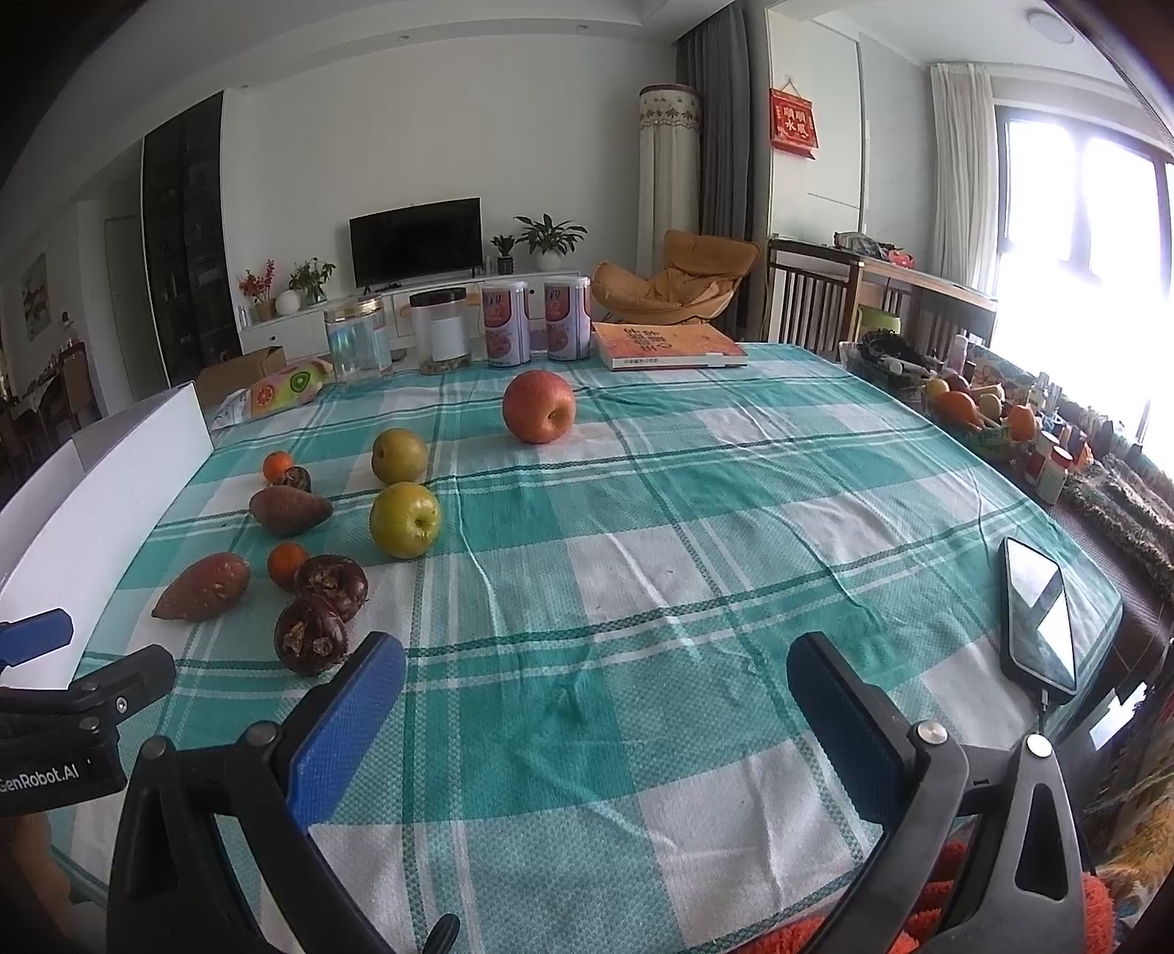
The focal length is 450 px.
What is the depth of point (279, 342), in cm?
233.1
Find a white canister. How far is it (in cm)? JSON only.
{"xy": [503, 299], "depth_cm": 55.3}
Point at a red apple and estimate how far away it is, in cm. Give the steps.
Pixel: (540, 402)
Opposite edges: (538, 370), (538, 443)
Size in the image = 443 - 370 = 73 px
Real size ≈ 6.6 cm
Depth = focal length × real size / size in the image = 450 × 6.6 / 73 = 40.7 cm
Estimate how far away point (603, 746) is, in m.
0.181
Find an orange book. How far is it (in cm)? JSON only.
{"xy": [625, 346], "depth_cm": 60.6}
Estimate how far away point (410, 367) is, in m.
0.616
